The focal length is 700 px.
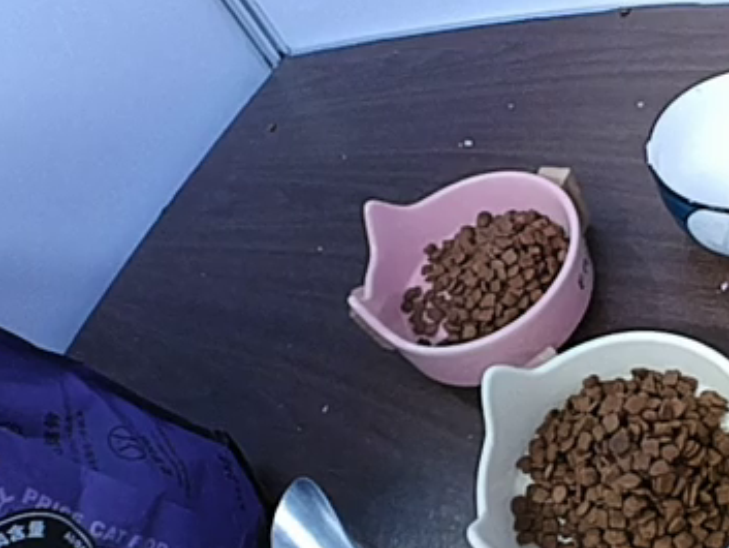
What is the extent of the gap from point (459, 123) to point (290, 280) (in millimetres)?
187

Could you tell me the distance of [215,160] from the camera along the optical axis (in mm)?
758

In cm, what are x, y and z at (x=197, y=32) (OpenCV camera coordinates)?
(-20.8, -29.4, 80.9)

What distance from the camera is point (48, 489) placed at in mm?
269

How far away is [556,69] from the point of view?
21.54 inches

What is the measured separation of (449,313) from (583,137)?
0.596 ft

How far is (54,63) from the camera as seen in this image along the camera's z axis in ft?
2.237

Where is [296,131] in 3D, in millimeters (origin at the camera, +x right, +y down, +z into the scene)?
(-70, -144, 700)

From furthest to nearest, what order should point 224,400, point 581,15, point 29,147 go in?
point 29,147, point 581,15, point 224,400

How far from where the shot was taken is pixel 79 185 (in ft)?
2.354

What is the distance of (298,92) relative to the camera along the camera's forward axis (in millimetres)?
756

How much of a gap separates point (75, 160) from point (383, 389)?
0.474 m

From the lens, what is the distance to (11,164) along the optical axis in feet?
2.158

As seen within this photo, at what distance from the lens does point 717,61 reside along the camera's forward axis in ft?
1.492

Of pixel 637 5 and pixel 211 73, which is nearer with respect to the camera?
pixel 637 5

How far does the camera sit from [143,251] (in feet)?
2.336

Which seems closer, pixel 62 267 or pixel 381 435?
pixel 381 435

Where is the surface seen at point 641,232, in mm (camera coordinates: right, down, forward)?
(164, -25, 395)

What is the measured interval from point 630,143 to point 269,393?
0.988 ft

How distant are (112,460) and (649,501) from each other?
0.763 ft

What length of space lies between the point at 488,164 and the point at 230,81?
459 mm

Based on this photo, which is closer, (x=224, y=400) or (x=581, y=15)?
(x=224, y=400)

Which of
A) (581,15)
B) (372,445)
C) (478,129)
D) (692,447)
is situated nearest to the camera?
(692,447)
